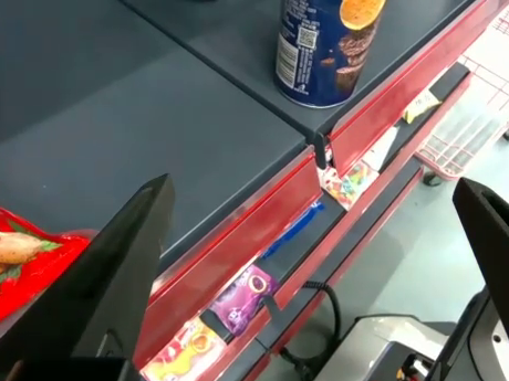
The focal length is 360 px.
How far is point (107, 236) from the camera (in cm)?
9.4
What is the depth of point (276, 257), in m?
0.65
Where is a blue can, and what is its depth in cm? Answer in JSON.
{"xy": [328, 27], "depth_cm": 22.5}
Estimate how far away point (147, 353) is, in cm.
20.7
